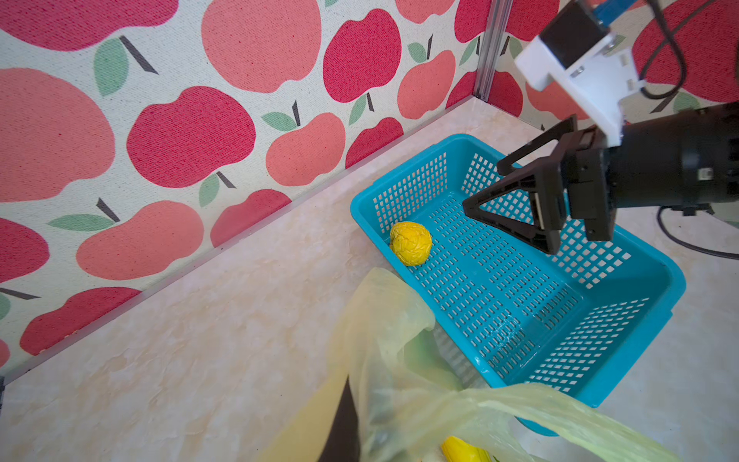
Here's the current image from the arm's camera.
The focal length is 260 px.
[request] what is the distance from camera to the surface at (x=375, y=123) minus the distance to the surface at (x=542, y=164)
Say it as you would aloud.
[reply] Forty-four centimetres.
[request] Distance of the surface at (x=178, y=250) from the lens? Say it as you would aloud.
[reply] Fifty-one centimetres.
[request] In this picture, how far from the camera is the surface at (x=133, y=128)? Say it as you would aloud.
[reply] Thirty-seven centimetres.
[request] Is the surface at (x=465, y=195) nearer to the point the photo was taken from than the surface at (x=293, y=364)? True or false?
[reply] False.
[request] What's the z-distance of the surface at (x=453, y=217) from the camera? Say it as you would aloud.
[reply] Fifty centimetres.
